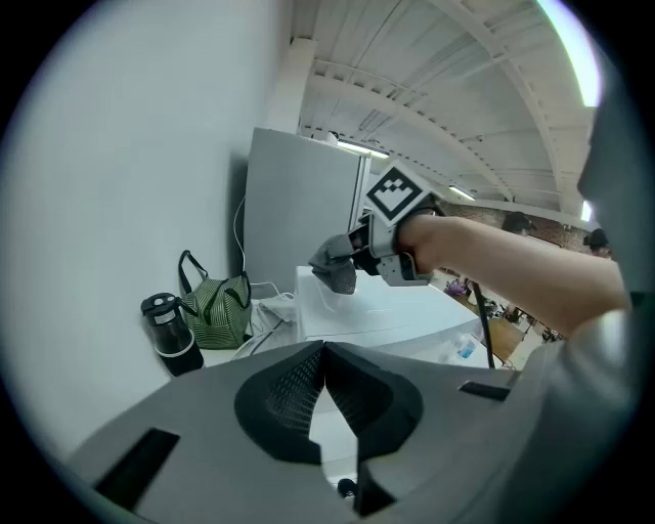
Operator: depth check: the microwave @ (379, 313) vs the point at (282, 186), which is farther
Robot: the point at (282, 186)
Operator: How far is the point at (407, 282) away from the microwave @ (379, 313)? [cm]
Robot: 9.7 centimeters
Operator: the camera and the point at (407, 282) more than 40 centimeters apart?
Robot: no
Operator: Tell me which of the point at (390, 246) and the point at (307, 123) sits nearer to the lens.
Robot: the point at (390, 246)
Operator: Can you tell me which is farther away, the point at (343, 280) or the point at (381, 226)?
Robot: the point at (343, 280)
Operator: The point at (322, 151): less than 100 centimeters from camera?
Robot: yes
Operator: What's the length of the vector from the point at (307, 123) to the point at (322, 151)? [cm]
Robot: 225.5 centimeters
Operator: Let me check the distance from the point at (390, 246) to the point at (343, 280). [cm]
Robot: 13.4 centimeters
